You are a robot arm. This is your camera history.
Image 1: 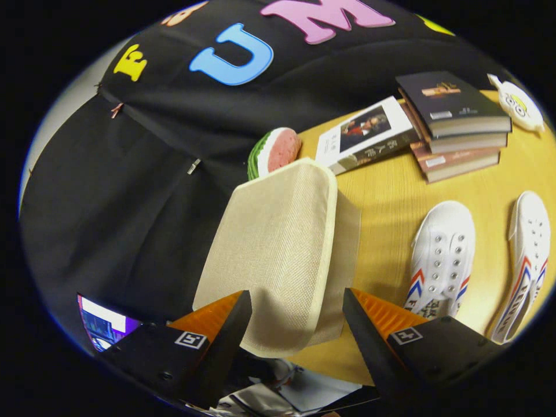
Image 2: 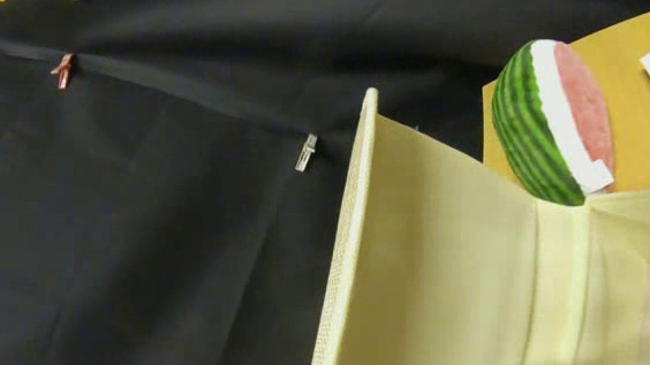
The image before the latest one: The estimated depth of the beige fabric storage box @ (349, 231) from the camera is 28.8 centimetres.
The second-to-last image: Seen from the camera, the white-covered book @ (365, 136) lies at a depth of 35.1 centimetres.
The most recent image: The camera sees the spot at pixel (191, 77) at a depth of 90.2 centimetres.
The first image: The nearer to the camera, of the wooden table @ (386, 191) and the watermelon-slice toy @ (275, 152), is the wooden table.
